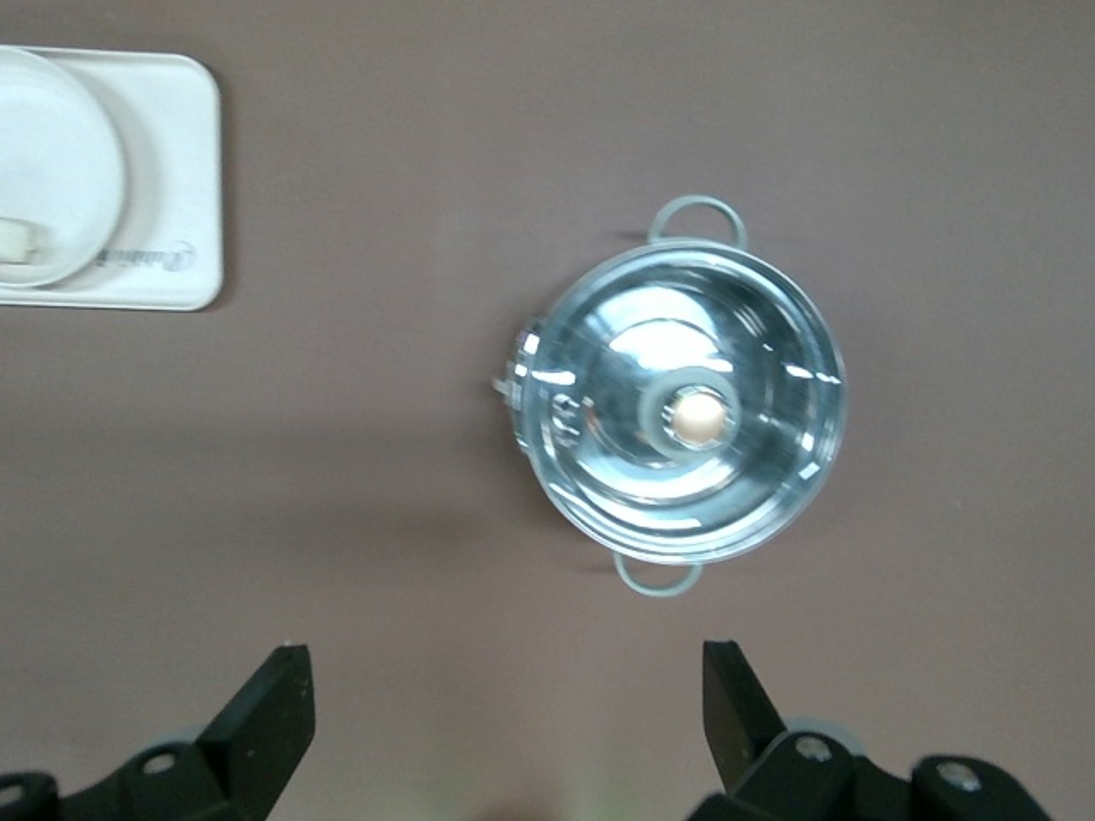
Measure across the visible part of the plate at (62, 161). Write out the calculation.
Actual span ≈ 17.9 cm
Edge pixels: (63, 69), (63, 277)
Span in the image = 277 - 69 = 208 px
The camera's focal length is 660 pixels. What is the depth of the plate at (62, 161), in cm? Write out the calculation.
Depth = focal length * actual span / span in the image = 660 * 17.9 / 208 = 56.8 cm
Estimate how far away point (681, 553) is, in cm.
50.2
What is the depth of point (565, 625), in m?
0.649
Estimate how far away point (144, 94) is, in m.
0.579
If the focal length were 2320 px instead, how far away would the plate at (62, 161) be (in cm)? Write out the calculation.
Depth = focal length * actual span / span in the image = 2320 * 17.9 / 208 = 199.7 cm
